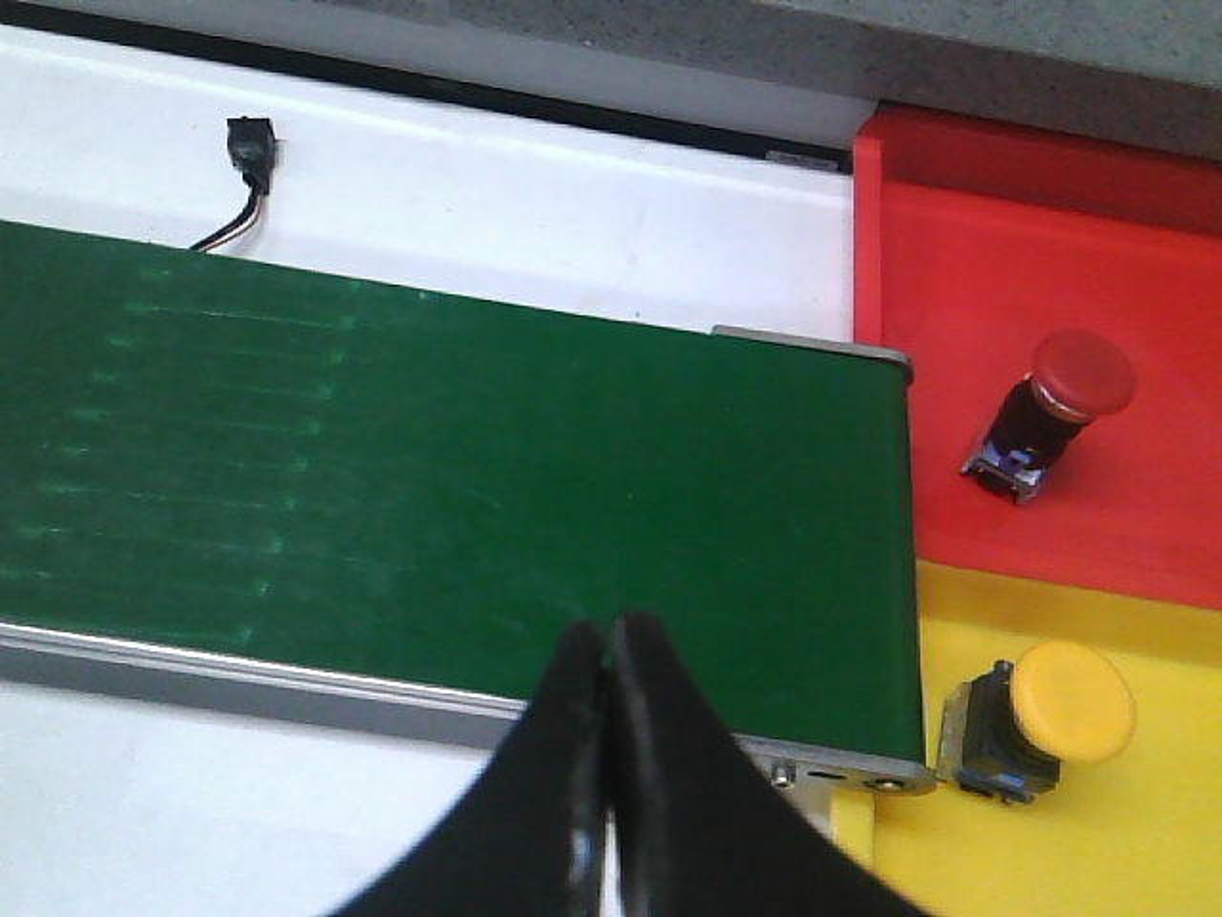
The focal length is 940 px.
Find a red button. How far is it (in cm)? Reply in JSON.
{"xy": [1064, 396], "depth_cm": 35.5}
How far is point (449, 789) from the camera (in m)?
0.334
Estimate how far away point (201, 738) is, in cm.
33.4
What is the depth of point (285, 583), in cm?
29.4
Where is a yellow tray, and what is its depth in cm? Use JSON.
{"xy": [1146, 841], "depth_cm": 34.4}
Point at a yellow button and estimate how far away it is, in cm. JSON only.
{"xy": [1053, 711], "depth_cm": 28.9}
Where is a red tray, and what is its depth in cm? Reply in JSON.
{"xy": [993, 251], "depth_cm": 48.9}
